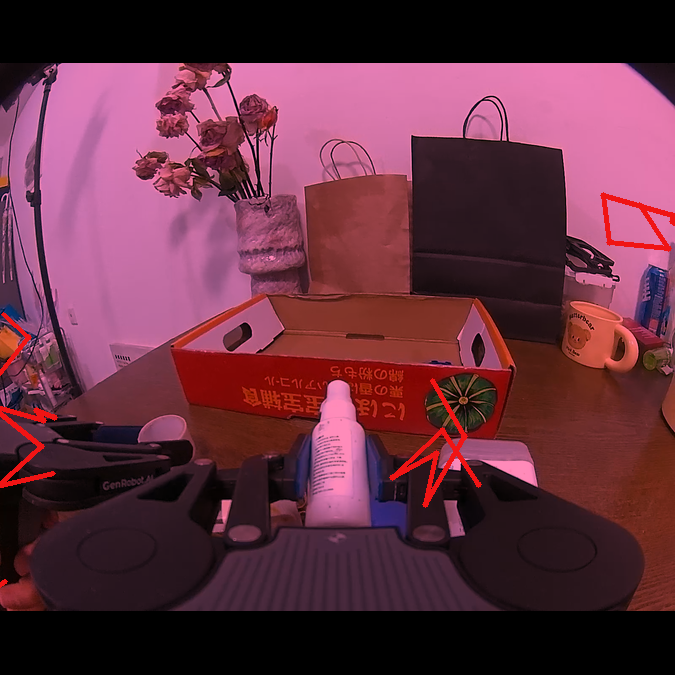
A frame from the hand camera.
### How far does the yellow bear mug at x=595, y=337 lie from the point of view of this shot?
33.2 cm

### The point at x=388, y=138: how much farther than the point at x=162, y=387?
10.4 cm

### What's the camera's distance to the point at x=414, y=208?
43.5 cm

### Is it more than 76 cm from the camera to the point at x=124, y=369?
no

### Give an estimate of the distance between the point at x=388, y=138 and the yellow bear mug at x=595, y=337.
49.9 cm

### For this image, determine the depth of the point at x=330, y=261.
57.0 cm

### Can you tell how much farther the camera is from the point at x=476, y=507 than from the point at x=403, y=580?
2.5 cm

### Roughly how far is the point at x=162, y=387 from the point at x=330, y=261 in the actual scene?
37.4 cm

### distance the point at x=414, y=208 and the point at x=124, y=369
53.7 cm

